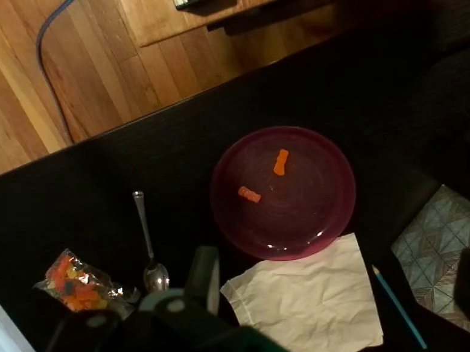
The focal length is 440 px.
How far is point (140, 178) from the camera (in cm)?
58.3
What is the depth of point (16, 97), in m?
1.301
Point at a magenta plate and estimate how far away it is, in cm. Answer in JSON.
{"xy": [284, 228], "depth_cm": 60.3}
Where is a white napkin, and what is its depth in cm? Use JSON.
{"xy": [303, 299], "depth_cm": 64.8}
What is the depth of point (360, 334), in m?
0.670
